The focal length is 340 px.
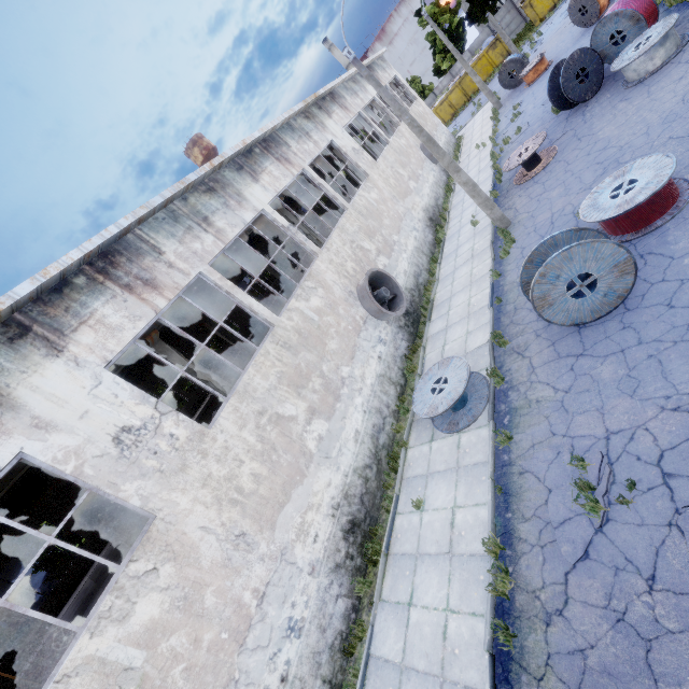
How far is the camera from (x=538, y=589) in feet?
18.9

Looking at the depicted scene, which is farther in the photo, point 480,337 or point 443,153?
point 443,153

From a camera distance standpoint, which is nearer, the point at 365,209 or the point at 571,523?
the point at 571,523

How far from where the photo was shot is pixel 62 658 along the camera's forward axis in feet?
18.1

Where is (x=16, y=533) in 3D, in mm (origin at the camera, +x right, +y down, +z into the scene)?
(-15240, 8784, 16016)

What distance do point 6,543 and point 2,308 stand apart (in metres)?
16.2

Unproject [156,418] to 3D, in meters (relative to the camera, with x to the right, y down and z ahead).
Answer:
(-4.15, 1.63, 7.61)

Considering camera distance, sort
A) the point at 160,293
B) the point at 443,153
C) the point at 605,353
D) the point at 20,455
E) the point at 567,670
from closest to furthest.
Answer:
the point at 567,670, the point at 20,455, the point at 605,353, the point at 160,293, the point at 443,153

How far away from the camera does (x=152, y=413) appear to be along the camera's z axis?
24.9 ft

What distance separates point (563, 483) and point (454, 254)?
12.8 metres

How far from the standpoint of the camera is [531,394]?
8.29m

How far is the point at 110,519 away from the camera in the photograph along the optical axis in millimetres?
20469

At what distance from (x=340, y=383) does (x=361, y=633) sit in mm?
6288

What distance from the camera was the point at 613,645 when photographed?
185 inches

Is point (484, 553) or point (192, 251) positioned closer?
point (484, 553)

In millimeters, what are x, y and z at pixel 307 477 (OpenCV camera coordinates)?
(-985, 3525, 9133)

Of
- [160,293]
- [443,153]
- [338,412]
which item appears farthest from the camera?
[443,153]

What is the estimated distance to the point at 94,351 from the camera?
744 cm

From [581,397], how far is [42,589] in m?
85.7

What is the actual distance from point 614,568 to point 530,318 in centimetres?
645

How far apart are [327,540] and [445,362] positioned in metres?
5.87

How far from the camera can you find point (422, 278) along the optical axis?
17375mm

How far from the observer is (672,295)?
276 inches
